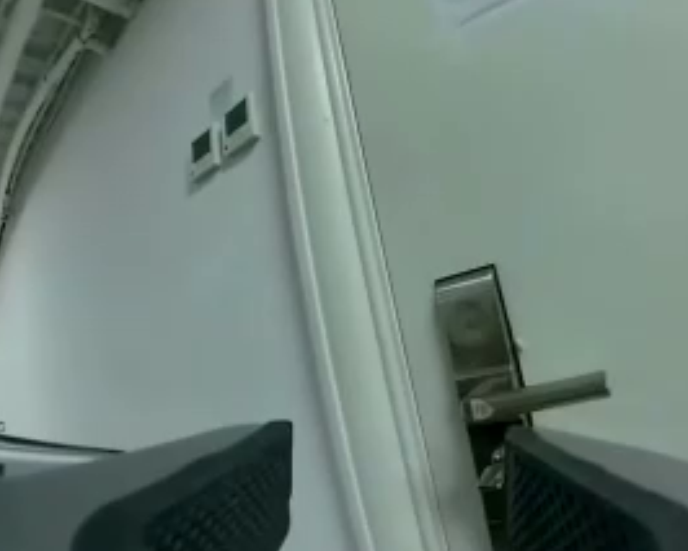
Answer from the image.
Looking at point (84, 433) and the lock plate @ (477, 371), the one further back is point (84, 433).
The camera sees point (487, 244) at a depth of 0.38 m.
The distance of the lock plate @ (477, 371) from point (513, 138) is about 0.24 m.
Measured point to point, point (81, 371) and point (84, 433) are 0.23 m apart.
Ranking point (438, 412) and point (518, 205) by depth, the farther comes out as point (438, 412).
